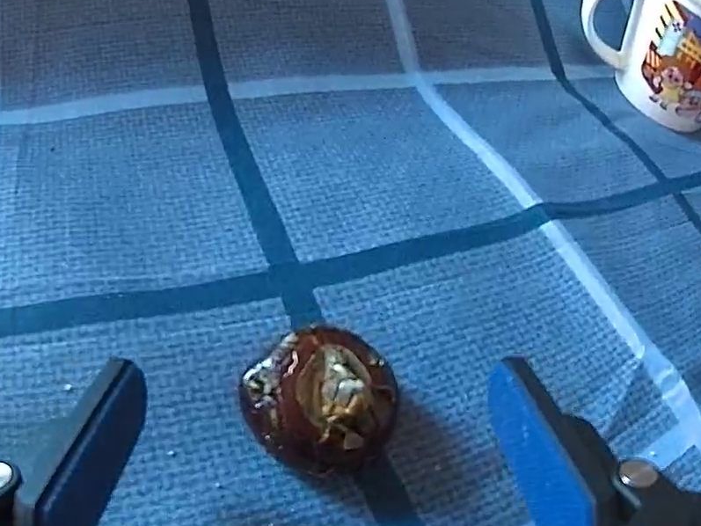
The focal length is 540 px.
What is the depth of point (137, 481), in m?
0.119
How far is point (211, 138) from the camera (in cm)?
21.6
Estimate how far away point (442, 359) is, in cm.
15.6
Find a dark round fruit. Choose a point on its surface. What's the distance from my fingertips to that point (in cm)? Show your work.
Where the fingertips would meet: at (314, 363), depth ~ 13.1 cm
Dark round fruit: at (318, 401), depth ~ 12.1 cm
Ahead = object depth - fingertip depth = 12.1 - 13.1 = -1.0 cm
Right of the fingertips ~ 0.1 cm
Down from the fingertips ~ 0.7 cm
Straight-line distance = sqrt(ahead**2 + right**2 + down**2) = sqrt((-1.0)**2 + 0.1**2 + 0.7**2) = 1.2 cm
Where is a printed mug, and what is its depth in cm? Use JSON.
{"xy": [694, 32], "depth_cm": 23.2}
